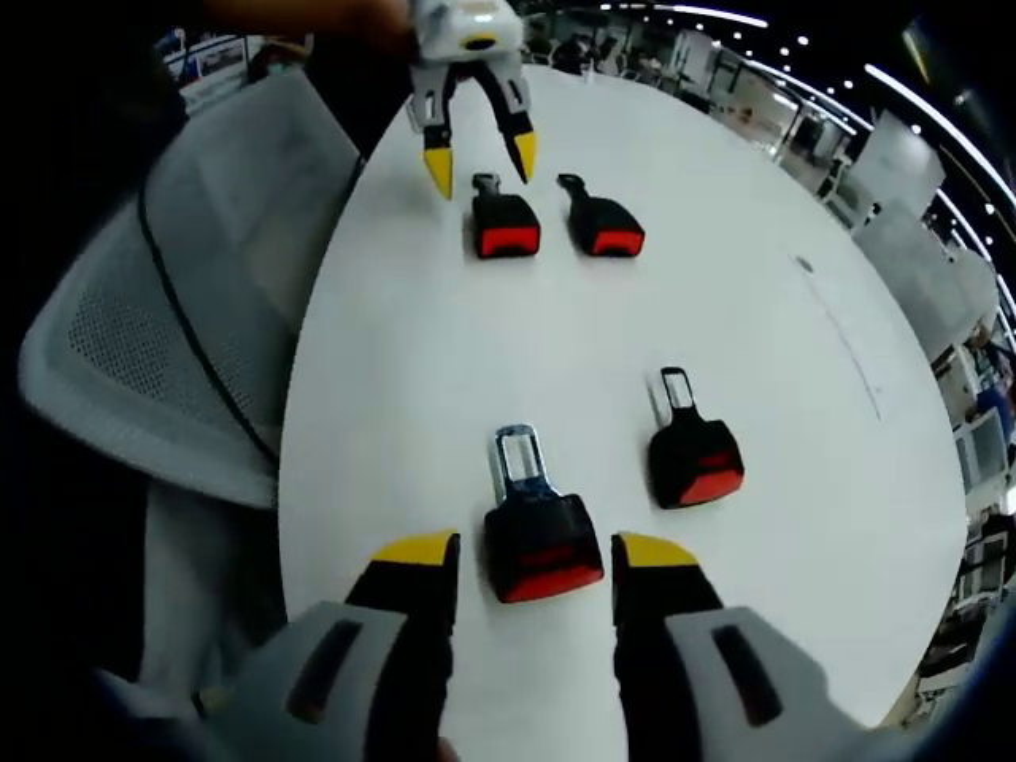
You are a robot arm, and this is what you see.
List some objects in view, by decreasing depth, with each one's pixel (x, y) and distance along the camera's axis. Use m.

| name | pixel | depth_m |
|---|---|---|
| black seat belt buckle | [600, 227] | 0.236 |
| black seat belt buckle | [504, 224] | 0.222 |
| black seat belt buckle | [694, 459] | 0.153 |
| black seat belt buckle | [540, 542] | 0.130 |

